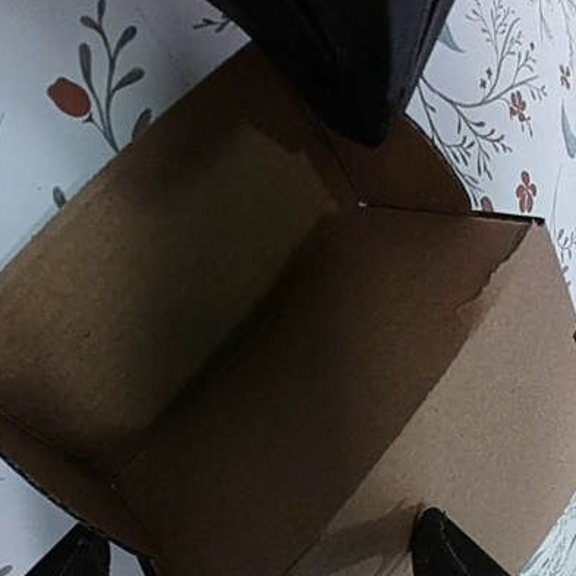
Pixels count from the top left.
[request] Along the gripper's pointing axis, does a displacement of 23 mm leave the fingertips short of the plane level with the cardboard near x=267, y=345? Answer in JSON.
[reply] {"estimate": true}
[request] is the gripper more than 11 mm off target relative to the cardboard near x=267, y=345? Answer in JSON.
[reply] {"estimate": true}
